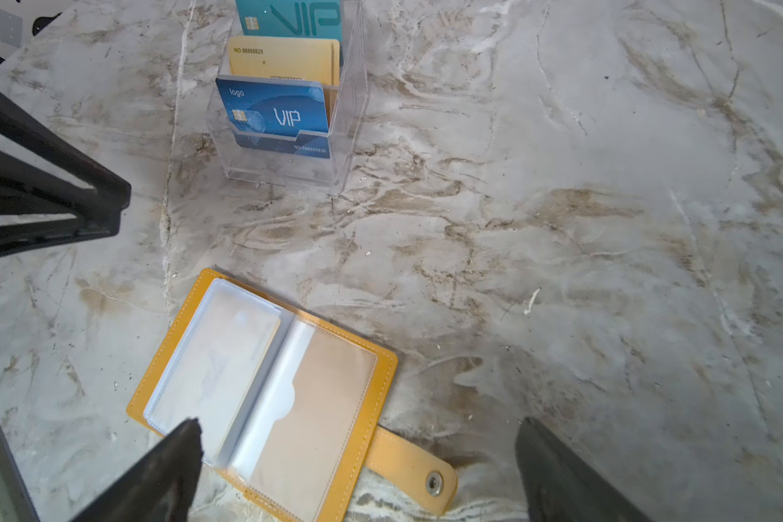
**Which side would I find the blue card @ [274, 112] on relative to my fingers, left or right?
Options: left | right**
left

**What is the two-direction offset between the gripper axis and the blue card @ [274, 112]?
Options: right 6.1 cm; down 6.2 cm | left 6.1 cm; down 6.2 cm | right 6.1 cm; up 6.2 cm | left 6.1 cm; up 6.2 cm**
left 6.1 cm; up 6.2 cm

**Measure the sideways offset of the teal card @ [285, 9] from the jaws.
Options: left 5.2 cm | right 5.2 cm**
left 5.2 cm

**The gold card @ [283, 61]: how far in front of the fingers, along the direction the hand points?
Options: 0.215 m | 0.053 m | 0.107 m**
0.215 m

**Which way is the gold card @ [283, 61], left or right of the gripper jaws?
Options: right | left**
left

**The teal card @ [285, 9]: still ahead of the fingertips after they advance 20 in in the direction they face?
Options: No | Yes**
No

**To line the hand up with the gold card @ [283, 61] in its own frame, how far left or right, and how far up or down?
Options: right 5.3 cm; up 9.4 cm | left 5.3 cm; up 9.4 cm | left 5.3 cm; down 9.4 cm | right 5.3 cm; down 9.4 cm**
left 5.3 cm; up 9.4 cm

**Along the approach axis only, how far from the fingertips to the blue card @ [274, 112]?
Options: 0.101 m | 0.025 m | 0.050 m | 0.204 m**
0.204 m

